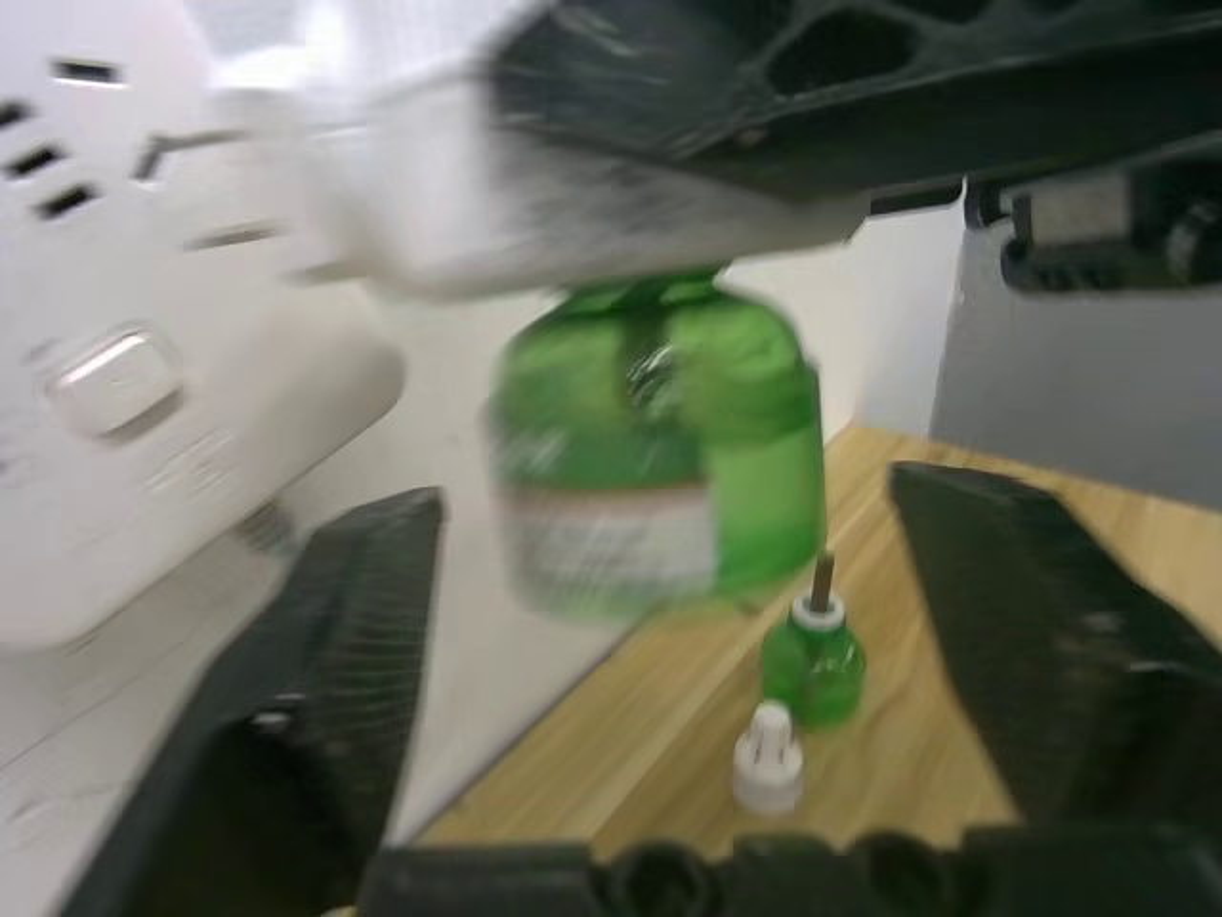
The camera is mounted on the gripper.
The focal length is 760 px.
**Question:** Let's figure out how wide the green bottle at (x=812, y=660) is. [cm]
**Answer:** ~4.7 cm.

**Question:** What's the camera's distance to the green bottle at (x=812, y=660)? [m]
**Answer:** ~0.331 m.

